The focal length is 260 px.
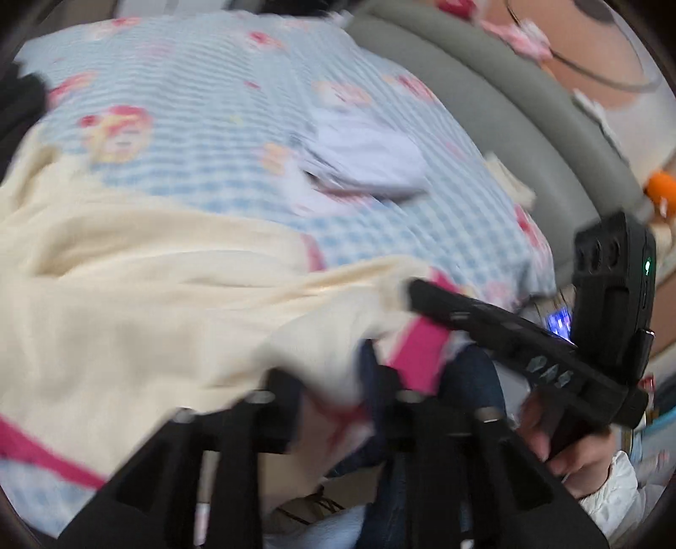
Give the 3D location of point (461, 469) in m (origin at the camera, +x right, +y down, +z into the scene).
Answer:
(0.033, 0.050, 0.049)

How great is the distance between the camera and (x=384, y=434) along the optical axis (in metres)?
0.068

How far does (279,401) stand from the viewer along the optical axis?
0.275 feet

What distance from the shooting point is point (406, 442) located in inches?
2.47

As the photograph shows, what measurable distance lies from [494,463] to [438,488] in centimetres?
1.9

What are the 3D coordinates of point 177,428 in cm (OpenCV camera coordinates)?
(-5.1, 4.9, 6.4)

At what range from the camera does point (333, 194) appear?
12.25 inches

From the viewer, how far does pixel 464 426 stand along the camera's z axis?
0.212 feet

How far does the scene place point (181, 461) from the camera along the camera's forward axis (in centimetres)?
5.0

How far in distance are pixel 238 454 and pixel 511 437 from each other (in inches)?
3.16

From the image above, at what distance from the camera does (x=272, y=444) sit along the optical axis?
72 mm

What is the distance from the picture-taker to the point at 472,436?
6.0 cm

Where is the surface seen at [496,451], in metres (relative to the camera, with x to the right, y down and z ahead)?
(0.046, 0.049, 0.052)

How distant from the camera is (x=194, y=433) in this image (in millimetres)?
64
